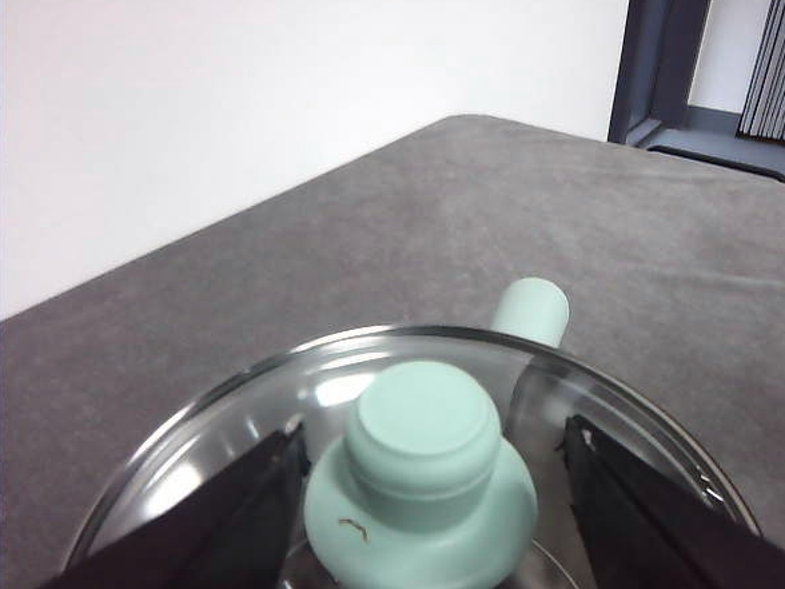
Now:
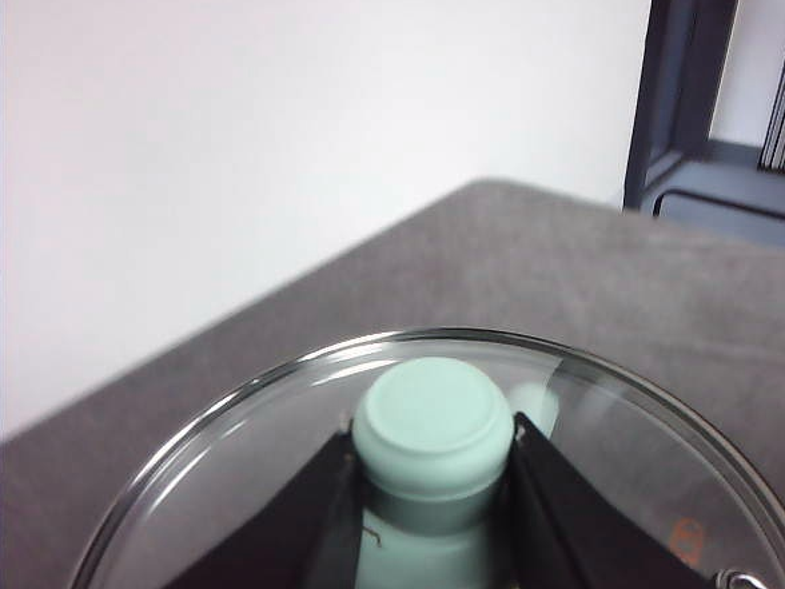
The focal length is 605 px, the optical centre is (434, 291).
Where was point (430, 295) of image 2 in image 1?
[401, 227]
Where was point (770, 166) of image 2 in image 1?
[749, 133]
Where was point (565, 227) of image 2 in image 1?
[551, 161]
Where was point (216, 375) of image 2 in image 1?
[146, 311]
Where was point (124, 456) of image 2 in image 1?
[25, 399]
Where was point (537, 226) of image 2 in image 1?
[520, 159]
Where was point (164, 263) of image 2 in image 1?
[81, 177]
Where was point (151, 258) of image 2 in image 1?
[63, 169]
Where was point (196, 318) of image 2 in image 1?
[125, 249]
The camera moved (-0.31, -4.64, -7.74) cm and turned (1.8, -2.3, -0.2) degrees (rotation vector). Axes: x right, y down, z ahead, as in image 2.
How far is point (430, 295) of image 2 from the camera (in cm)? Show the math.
Same point in image 1: (401, 227)
Lens distortion: small
Without the rotation = (401, 227) rotated by (-1.8, 2.3, 0.2) degrees = (426, 246)
Disparity in y = 246 - 295 = -49 px
Pixels from centre = 246 - 291 = -45 px
Depth = (focal length · move down - pixels from centre · move ahead) / disparity = (605 · (-4.64) - (-45) · (-7.74)) / (-49) = (-2807.2 - 348.3) / (-49) = -3155.5 / (-49) = 64.4 cm
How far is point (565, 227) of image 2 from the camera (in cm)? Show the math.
Same point in image 1: (551, 161)
Lens distortion: small
Without the rotation = (551, 161) rotated by (-1.8, 2.3, 0.2) degrees = (576, 180)
Disparity in y = 180 - 227 = -47 px
Pixels from centre = 180 - 291 = -111 px
Depth = (focal length · move down - pixels from centre · move ahead) / disparity = (605 · (-4.64) - (-111) · (-7.74)) / (-47) = (-2807.2 - 859.14) / (-47) = -3666.34 / (-47) = 78.0 cm
